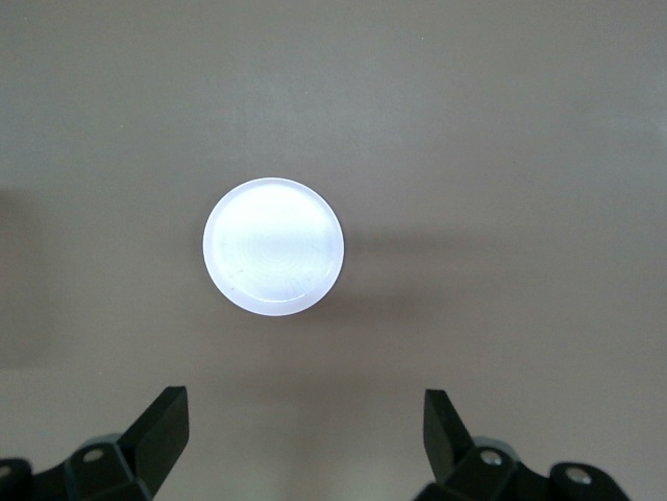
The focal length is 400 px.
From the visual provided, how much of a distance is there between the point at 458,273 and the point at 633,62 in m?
0.344

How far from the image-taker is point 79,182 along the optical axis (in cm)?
52.5

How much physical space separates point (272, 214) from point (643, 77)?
0.506 m

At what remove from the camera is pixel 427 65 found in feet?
1.652

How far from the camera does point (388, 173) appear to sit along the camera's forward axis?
528 millimetres

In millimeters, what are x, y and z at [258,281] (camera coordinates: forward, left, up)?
(550, 105, -40)

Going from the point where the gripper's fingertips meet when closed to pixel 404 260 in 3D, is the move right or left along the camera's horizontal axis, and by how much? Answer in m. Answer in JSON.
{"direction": "right", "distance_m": 0.104}

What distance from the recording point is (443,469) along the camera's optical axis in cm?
12.3

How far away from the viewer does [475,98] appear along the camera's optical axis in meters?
0.512

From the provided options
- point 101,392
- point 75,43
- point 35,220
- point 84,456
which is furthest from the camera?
point 101,392

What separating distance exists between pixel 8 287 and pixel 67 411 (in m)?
0.197

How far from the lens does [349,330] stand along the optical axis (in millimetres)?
568

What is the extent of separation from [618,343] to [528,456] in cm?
21.3

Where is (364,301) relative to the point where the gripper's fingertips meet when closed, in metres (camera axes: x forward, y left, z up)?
(0.397, -0.050, -0.008)

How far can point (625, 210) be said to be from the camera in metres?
0.541

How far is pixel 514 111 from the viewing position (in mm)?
515

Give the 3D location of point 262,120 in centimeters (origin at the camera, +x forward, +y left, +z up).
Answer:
(51.4, 9.4, 16.8)

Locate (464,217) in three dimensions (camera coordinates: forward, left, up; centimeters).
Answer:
(54.0, -17.2, 4.6)

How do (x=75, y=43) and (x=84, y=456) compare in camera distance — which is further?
(x=75, y=43)

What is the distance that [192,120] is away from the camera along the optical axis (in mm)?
513

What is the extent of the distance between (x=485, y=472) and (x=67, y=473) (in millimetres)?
103

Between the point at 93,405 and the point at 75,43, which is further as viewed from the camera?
the point at 93,405

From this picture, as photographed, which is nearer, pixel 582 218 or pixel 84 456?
pixel 84 456

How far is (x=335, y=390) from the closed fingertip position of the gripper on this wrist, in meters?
0.444

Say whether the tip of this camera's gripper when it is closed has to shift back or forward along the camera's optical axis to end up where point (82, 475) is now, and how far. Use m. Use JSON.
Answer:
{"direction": "back", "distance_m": 0.065}

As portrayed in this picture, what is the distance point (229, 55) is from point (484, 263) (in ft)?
1.402

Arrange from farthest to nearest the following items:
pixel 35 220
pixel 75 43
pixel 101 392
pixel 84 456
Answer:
pixel 101 392, pixel 35 220, pixel 75 43, pixel 84 456
